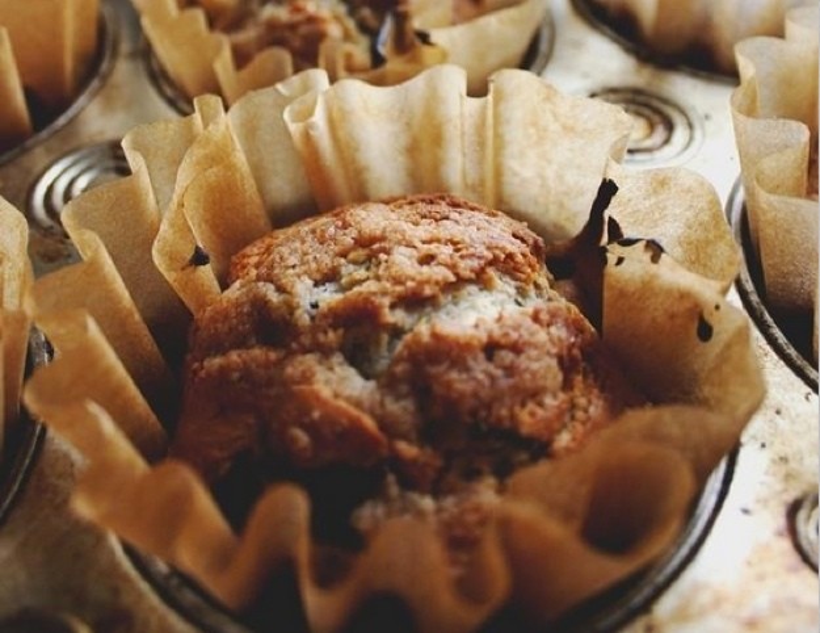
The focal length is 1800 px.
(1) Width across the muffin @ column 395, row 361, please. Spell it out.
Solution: Six centimetres.
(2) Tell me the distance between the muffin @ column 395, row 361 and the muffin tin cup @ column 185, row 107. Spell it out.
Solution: Ten centimetres.
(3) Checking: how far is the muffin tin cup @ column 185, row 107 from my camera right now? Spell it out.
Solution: Thirty-two centimetres.
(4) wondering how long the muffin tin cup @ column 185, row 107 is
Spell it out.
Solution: Seven centimetres.
